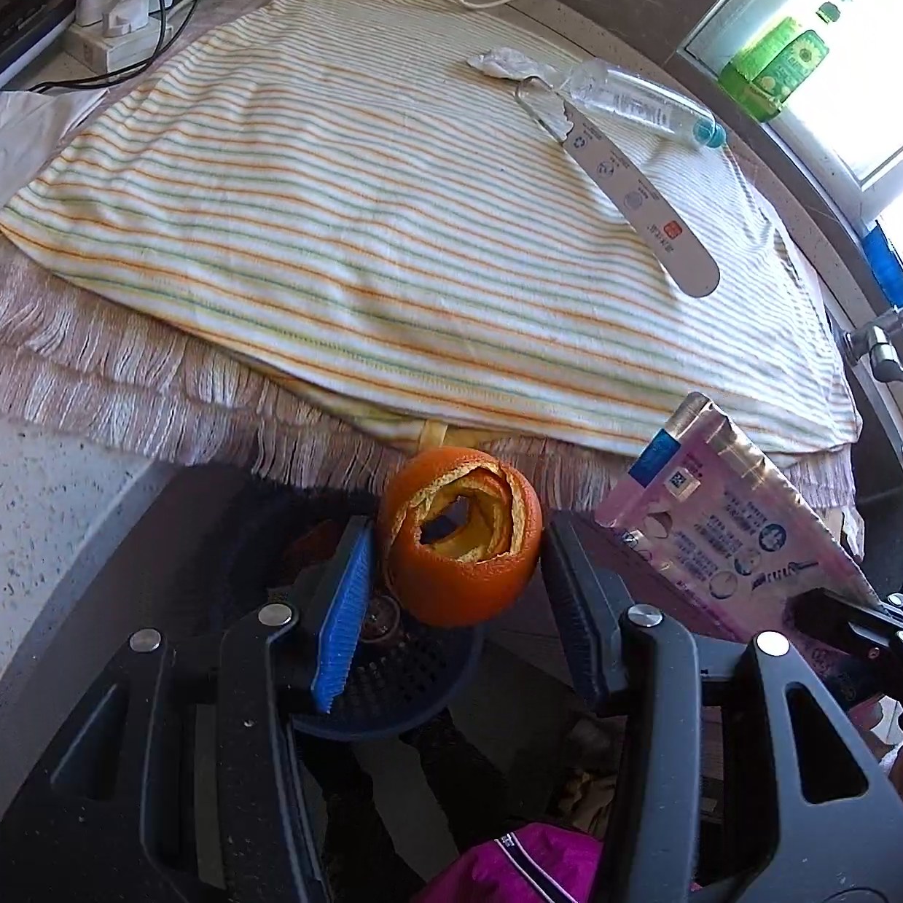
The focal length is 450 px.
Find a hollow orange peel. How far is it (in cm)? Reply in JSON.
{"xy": [464, 579], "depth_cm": 10.4}
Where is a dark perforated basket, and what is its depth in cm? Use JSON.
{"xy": [400, 681], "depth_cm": 44.1}
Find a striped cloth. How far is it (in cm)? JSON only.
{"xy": [335, 203], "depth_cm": 18.0}
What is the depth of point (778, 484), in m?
0.123
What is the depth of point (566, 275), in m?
0.210
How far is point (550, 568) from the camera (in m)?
0.103
